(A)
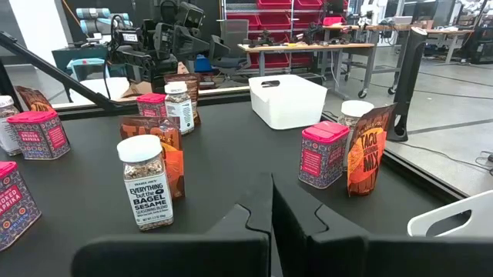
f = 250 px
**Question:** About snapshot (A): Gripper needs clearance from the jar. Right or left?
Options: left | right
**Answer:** right

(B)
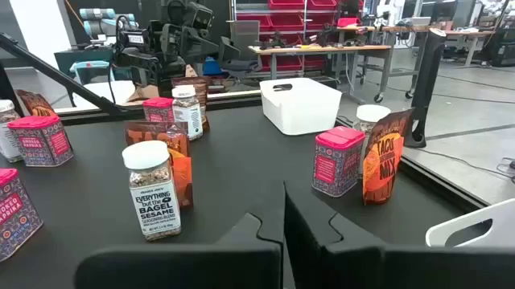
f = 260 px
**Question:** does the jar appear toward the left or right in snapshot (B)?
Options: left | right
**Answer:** left

